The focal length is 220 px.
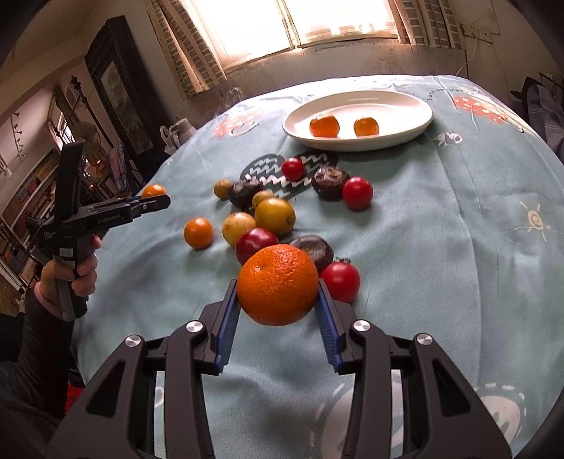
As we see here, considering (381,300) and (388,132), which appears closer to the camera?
(381,300)

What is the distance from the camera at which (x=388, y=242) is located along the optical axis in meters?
0.162

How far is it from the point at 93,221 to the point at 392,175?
0.319 m

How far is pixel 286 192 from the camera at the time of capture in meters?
0.265

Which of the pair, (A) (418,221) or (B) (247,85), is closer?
(A) (418,221)

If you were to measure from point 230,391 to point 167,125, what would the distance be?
1818mm

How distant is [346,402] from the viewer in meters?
0.096

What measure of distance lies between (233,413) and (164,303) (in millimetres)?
147

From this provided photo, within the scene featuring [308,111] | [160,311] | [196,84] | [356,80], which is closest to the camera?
[160,311]

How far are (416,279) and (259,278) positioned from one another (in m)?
0.114

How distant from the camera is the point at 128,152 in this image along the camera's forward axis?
1.568 metres

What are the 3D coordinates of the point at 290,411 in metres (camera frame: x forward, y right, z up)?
(0.100, 0.007, -0.114)

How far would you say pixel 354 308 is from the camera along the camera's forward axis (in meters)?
0.143

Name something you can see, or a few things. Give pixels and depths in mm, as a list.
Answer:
- dark wrinkled fruit (316, 247): 171 mm
- dark red fruit (254, 242): 180 mm
- white dish (398, 106): 311 mm
- red tomato (341, 281): 138 mm

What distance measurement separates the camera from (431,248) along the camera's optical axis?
138 mm

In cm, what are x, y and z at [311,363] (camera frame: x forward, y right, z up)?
(12.5, 2.1, -9.0)

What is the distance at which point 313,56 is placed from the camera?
34.00 inches

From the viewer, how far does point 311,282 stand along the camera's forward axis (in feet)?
0.330
